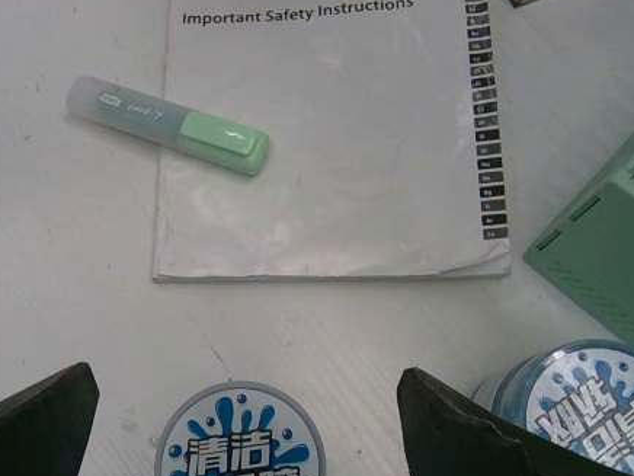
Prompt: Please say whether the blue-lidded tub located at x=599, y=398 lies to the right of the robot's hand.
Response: Yep

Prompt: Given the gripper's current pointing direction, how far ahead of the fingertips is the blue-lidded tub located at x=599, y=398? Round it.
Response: ~3 centimetres

